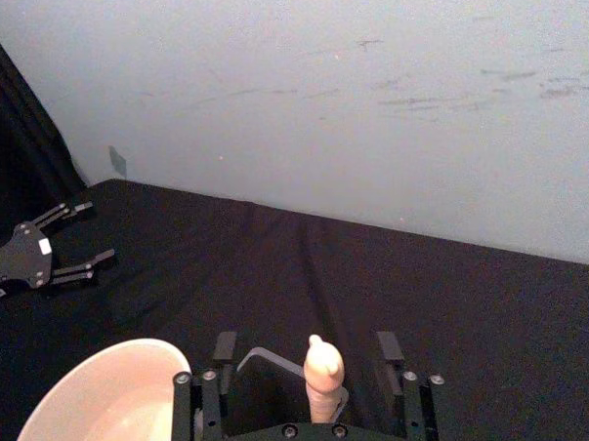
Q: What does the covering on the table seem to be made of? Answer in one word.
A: Fabric
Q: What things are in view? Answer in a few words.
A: Pale bowl, beige rounded object, grey-edged dark item, robot grippers, dark cloth, wall
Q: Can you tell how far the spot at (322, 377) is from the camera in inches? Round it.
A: 6in
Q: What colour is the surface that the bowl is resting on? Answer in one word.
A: Black
